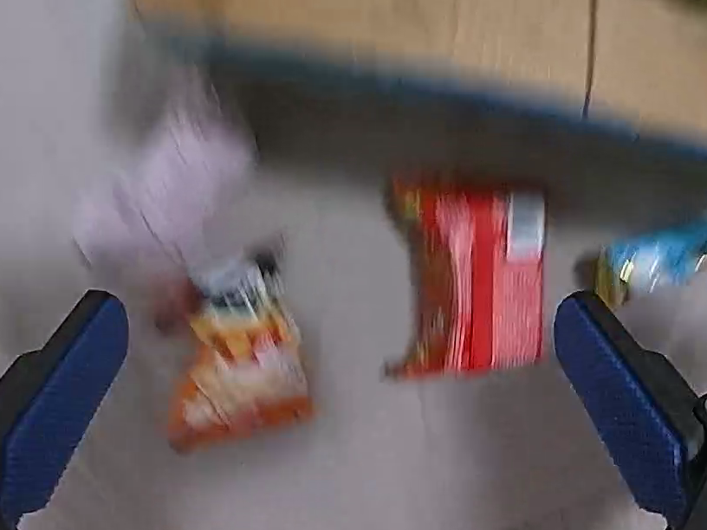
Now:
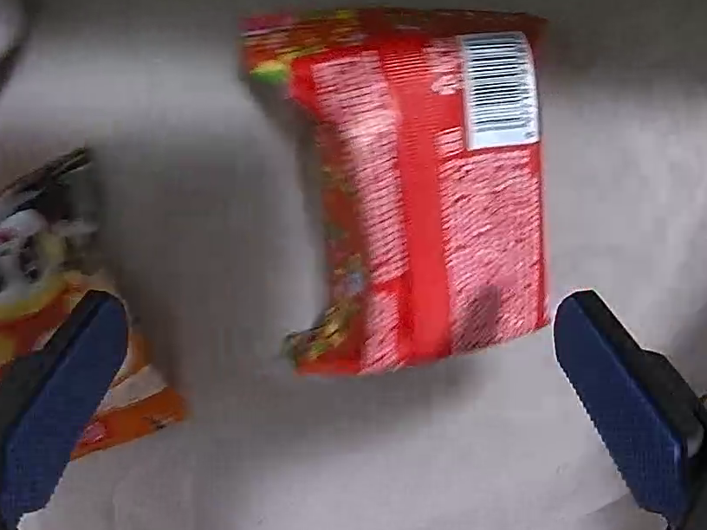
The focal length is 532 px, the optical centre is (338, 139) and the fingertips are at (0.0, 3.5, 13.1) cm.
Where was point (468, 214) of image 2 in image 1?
[505, 289]
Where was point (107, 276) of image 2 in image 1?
[291, 316]
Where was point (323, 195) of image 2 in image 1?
[422, 275]
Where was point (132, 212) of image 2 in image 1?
[307, 279]
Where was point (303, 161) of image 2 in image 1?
[413, 255]
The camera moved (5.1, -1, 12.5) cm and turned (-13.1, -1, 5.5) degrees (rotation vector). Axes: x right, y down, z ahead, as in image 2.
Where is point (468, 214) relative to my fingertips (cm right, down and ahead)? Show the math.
In image 1: (505, 289)
Lens distortion: too large to triangulate
Depth ≈ 12.7 cm
Right of the camera = (x − centre x) × depth / focal length = (468 − 338) × 12.7 / 532 = 3.1 cm
Down from the camera = (y − centre y) × depth / focal length = (214 − 139) × 12.7 / 532 = 1.8 cm
Offset = (right, down, depth) − fingertips = (3.1, 1.8, 12.7) − (0.0, 3.5, 13.1) = (3.1, -1.7, -0.4) cm
Would closing now pinch that exact spot? maybe
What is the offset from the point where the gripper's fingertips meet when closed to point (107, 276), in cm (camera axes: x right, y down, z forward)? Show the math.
In image 1: (291, 316)
Lens distortion: too large to triangulate
Depth ≈ 13.8 cm
Right of the camera ≈ -6.6 cm
Down from the camera ≈ 3.9 cm
Offset = (right, down, depth) − fingertips = (-6.6, 3.9, 13.8) − (0.0, 3.5, 13.1) = (-6.6, 0.4, 0.7) cm
Would closing now pinch that exact spot? no
